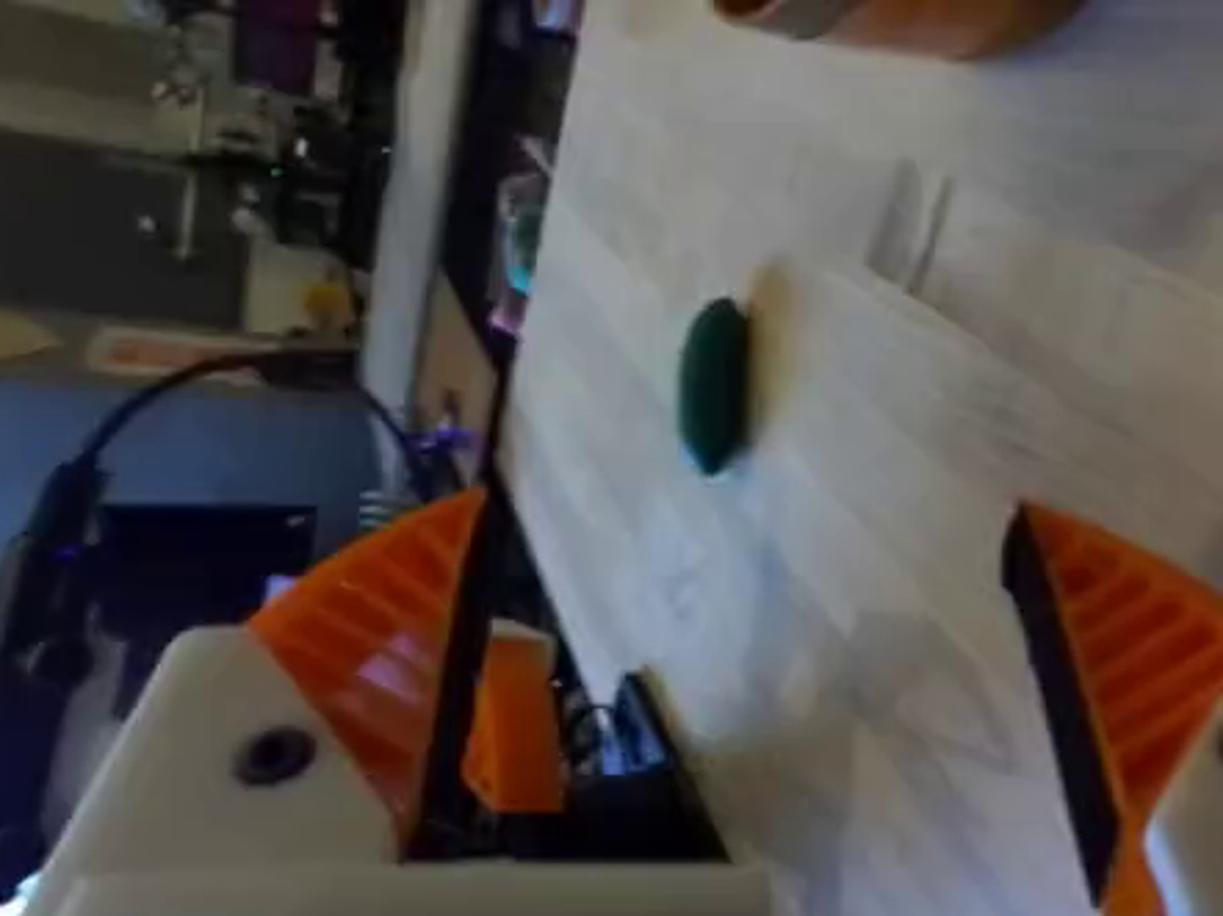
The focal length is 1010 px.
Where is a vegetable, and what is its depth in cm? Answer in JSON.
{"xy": [715, 386], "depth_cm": 51.4}
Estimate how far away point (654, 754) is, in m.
0.575
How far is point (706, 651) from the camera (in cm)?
54.2
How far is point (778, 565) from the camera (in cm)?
47.9
